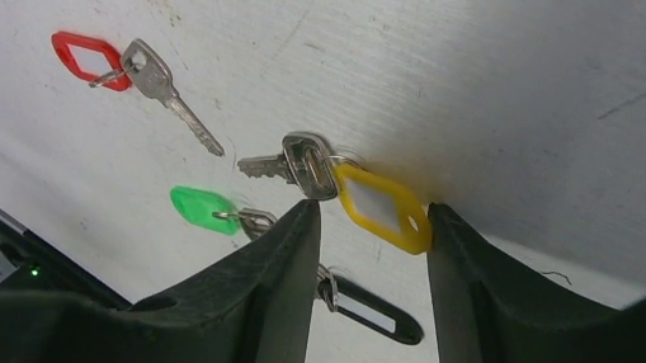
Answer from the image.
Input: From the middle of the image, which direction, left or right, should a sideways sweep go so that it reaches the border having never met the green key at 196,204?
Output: right
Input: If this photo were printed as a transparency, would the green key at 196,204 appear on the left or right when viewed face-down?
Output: right
